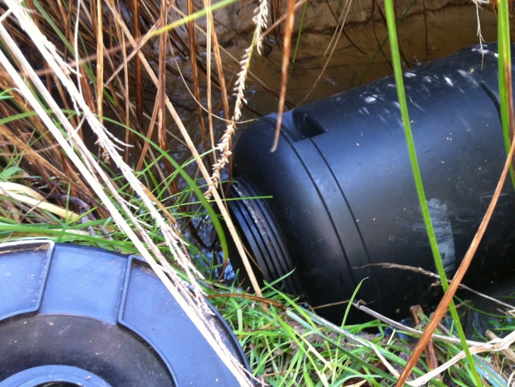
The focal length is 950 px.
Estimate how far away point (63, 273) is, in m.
0.92
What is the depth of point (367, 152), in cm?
104.2
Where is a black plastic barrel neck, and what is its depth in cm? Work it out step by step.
Position in the image: (261, 234)
Endpoints: (236, 180), (288, 292)
Span in pixels = sqrt((288 - 236)^2 + (292 - 180)^2) = 123 px
Real span: about 13.9 cm
Depth = focal length * real span / span in pixels = 950 * 13.9 / 123 = 107.4 cm
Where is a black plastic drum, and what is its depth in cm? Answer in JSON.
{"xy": [373, 193], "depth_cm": 103.1}
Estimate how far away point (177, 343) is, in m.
0.91
